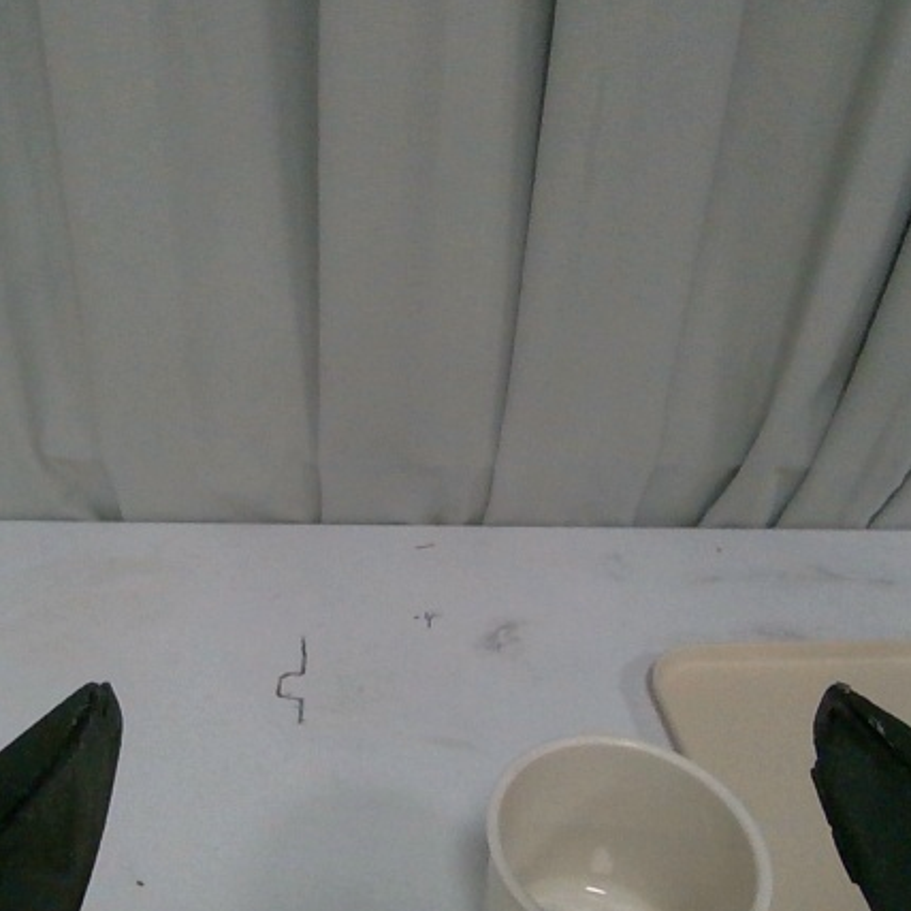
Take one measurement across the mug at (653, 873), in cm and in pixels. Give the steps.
Real span ≈ 9.3 cm
Opposite edges: (487, 873), (769, 873)
Span in pixels = 769 - 487 = 282 px
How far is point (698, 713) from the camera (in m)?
0.463
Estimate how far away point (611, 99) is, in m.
0.447
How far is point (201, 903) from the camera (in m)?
0.362
